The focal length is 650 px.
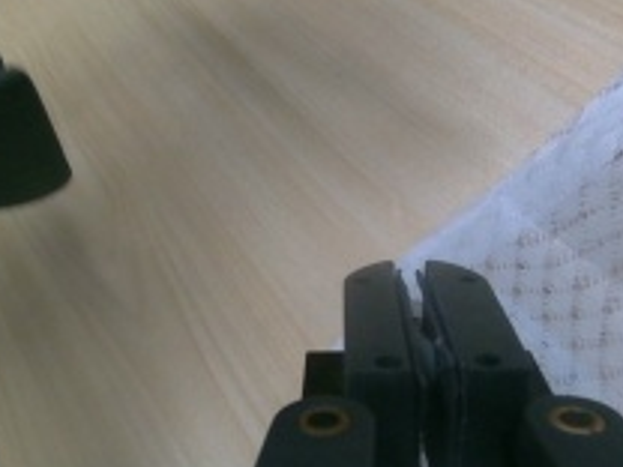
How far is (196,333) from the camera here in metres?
0.19

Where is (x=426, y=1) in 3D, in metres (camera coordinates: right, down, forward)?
(0.032, -0.064, 0.182)

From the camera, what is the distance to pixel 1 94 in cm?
8.2

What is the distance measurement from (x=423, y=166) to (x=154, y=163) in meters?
0.10

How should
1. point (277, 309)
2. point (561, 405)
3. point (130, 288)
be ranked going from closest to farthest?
point (561, 405)
point (277, 309)
point (130, 288)

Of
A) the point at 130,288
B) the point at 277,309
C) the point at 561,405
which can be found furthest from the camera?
the point at 130,288

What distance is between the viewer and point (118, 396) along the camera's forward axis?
0.641ft

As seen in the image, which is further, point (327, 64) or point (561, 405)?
point (327, 64)

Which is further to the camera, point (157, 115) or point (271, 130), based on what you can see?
point (157, 115)

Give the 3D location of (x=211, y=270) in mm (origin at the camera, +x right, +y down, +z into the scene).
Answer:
(-29, 11, 192)

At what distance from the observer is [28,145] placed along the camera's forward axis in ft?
0.29

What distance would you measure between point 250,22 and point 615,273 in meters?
0.15

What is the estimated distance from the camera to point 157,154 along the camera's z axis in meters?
0.23

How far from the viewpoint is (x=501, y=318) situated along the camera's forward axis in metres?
0.08

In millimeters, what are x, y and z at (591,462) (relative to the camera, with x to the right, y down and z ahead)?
(26, 22, 59)

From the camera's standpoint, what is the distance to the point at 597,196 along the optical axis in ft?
0.44

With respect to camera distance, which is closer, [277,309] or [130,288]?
[277,309]

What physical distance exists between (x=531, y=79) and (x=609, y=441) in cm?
11.2

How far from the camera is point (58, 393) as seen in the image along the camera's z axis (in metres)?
0.21

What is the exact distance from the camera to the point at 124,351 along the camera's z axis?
20.1cm

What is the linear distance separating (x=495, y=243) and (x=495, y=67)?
47 millimetres

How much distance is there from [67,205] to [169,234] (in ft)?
0.19

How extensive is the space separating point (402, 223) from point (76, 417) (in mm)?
120
